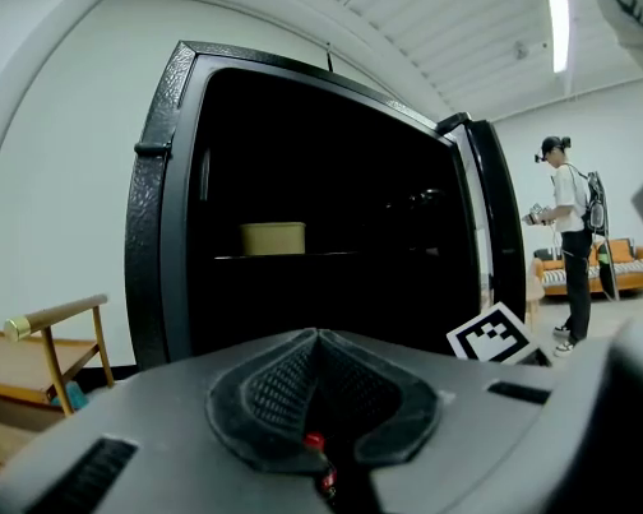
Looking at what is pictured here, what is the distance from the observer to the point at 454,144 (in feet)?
0.784

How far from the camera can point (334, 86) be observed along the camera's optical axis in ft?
0.454

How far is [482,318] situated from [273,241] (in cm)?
26.2

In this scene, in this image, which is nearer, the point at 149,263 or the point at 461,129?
the point at 149,263

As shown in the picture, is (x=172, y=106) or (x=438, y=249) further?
(x=438, y=249)

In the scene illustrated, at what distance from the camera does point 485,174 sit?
0.682ft

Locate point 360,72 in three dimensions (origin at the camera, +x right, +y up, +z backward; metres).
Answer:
(0.386, 1.742, -1.330)

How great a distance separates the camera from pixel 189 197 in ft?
0.313

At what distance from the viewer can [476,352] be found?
0.447 feet

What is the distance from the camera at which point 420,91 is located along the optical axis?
1635 mm

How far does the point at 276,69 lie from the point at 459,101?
3.602 m

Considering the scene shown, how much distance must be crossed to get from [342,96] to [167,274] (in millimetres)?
198

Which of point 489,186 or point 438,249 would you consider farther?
point 438,249

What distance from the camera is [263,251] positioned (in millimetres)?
256

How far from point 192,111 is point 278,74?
3.11 inches

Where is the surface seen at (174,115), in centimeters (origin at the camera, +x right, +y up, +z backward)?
(-9.2, 8.6, -8.2)

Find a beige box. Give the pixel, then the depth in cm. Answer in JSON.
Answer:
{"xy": [271, 239], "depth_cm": 25.8}

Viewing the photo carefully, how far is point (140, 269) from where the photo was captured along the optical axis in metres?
0.080

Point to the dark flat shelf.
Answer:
(355, 253)
